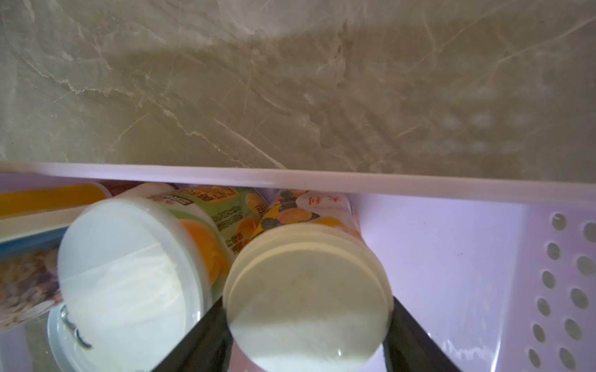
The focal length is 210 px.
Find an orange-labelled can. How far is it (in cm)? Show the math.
Pixel: (306, 283)
Endpoints: (227, 280), (388, 280)
Span in pixels = 388 - 227 = 161 px
Physical span: about 5.6 cm
Distance = focal length * physical span / span in pixels = 210 * 5.6 / 161 = 7.3 cm
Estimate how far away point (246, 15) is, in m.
0.153
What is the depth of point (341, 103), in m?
0.146
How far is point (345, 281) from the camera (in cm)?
6.9
